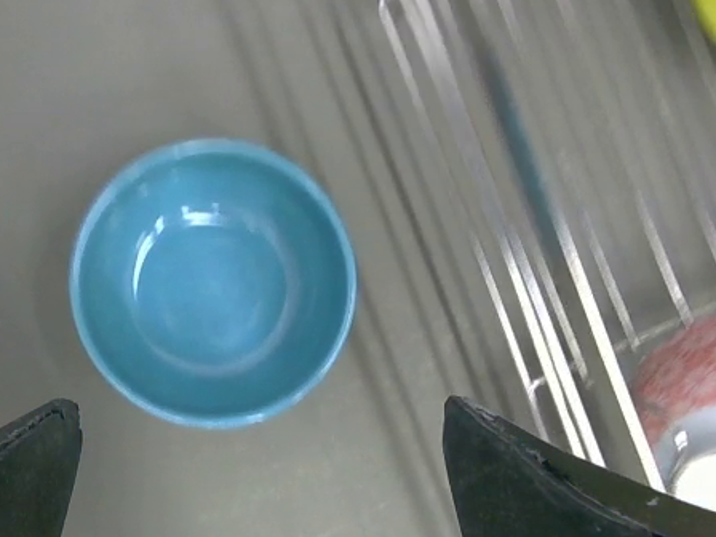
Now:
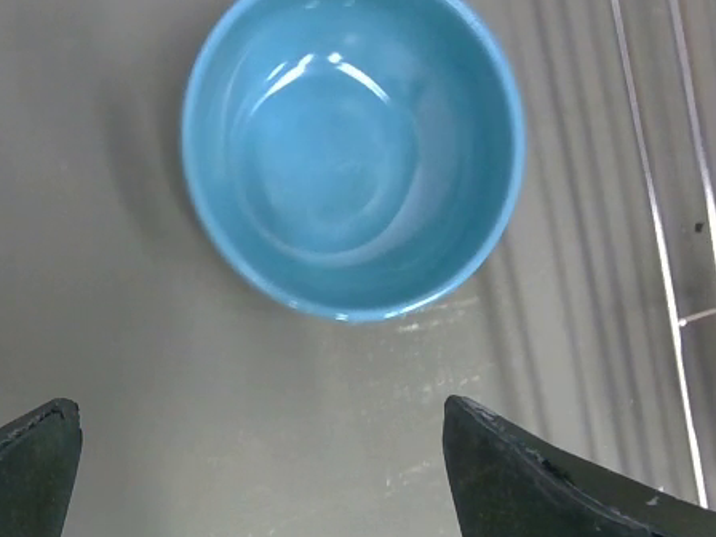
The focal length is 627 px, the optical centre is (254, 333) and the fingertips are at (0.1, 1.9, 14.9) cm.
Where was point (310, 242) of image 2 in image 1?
[208, 353]
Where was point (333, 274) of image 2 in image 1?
[229, 378]
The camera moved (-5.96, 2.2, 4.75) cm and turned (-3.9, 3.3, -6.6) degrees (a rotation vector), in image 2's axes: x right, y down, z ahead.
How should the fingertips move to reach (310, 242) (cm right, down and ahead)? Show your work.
In image 1: (208, 353)
Lens distortion: small
Without the rotation = (208, 353) rotated by (3.9, -3.3, 6.6) degrees = (172, 303)
Parallax in x = 172 - 310 = -138 px
Pixels from centre = 172 - 254 = -82 px
Depth = (focal length * move right - pixels from centre * move ahead) / parallax = (627 * (-5.96) - (-82) * 4.75) / (-138) = (-3736.92 - (-389.5)) / (-138) = -3347.42 / (-138) = 24.3 cm
Right of the camera = (x - centre x) * depth / focal length = (310 - 254) * 24.3 / 627 = 2.2 cm
Down from the camera = (y - centre y) * depth / focal length = (242 - 333) * 24.3 / 627 = -3.5 cm
From the fingertips = (right, down, depth) - fingertips = (2.2, -3.5, 24.3) - (0.1, 1.9, 14.9) = (2.1, -5.4, 9.4) cm
Between the fingers? no
